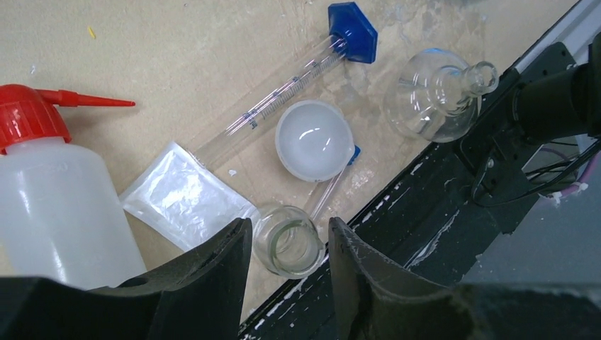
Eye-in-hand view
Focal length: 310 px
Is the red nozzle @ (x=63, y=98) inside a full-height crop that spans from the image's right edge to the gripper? No.
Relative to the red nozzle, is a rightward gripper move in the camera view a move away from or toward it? Away from.
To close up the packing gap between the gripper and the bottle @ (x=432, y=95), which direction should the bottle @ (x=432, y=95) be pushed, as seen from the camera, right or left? Left.
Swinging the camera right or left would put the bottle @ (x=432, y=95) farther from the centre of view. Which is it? Left.
